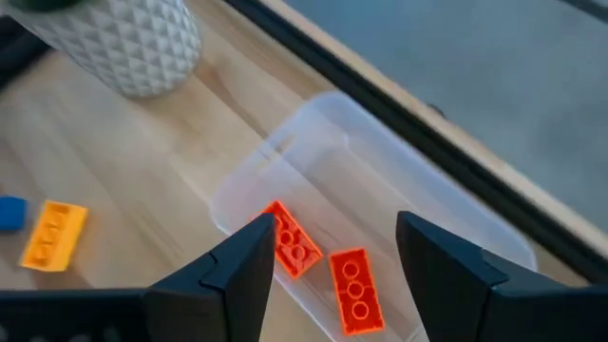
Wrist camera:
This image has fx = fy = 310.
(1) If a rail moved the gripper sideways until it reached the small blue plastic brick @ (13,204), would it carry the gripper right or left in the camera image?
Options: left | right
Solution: left
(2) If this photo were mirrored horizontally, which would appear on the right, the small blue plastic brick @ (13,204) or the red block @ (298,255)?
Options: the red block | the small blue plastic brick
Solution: the small blue plastic brick
